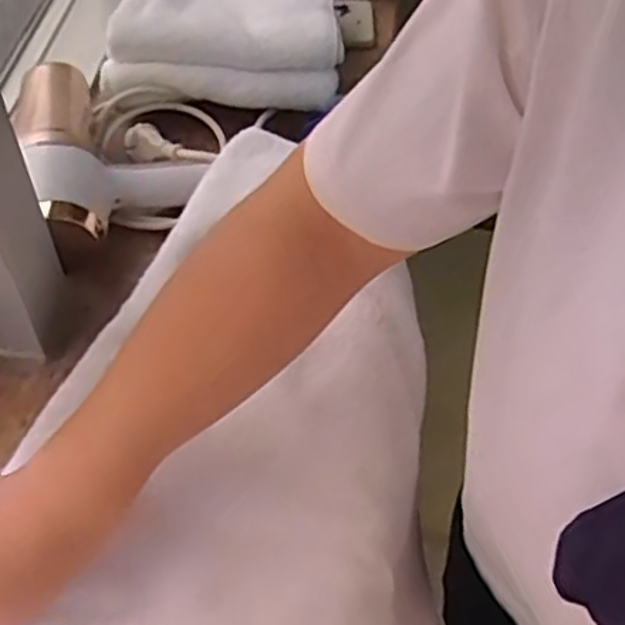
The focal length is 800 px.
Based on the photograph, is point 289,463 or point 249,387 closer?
point 249,387

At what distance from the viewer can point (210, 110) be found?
2.334ft

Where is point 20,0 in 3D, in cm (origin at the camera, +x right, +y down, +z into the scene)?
(-45.9, -49.0, 124.4)

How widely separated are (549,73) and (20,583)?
0.347m

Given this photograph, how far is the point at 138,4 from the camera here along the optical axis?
69.6 cm

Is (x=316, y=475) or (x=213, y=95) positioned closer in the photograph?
(x=316, y=475)

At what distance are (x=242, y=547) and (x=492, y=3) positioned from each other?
33.3cm

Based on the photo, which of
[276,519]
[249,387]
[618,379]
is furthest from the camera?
[276,519]

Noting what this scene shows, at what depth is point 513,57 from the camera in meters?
0.310

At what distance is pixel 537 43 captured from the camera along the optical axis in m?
0.299

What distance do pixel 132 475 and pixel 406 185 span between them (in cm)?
21.2

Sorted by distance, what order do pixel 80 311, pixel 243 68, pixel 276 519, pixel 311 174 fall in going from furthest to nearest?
pixel 243 68 → pixel 80 311 → pixel 276 519 → pixel 311 174

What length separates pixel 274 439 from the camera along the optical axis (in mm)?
514

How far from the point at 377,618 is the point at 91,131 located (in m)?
0.465

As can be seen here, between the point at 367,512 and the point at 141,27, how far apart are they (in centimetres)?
44.2

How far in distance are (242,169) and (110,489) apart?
0.962ft

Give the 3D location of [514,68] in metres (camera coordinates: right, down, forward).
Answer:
(0.080, -0.097, 0.311)

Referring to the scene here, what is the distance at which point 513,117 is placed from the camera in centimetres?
32.0

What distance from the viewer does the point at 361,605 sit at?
485mm

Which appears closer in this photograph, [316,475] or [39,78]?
[316,475]

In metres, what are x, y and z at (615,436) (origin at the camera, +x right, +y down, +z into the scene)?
(0.112, 0.046, 0.294)

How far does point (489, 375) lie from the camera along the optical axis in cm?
42.1

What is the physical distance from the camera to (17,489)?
428 mm
